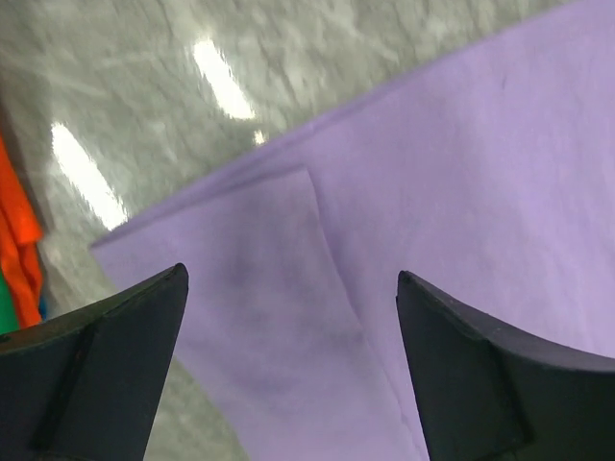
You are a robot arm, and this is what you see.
Question: Estimate the distance from the camera to the spot at (518, 29).
1. 8.7 inches
2. 12.7 inches
Answer: 1

Question: Please determine whether the spot at (247, 225) is closer to the camera than the spot at (568, 438).
1. Yes
2. No
Answer: 2

Question: Please give distance of the spot at (268, 107) from the spot at (568, 36).
1. 4.1 inches
2. 7.4 inches
Answer: 2

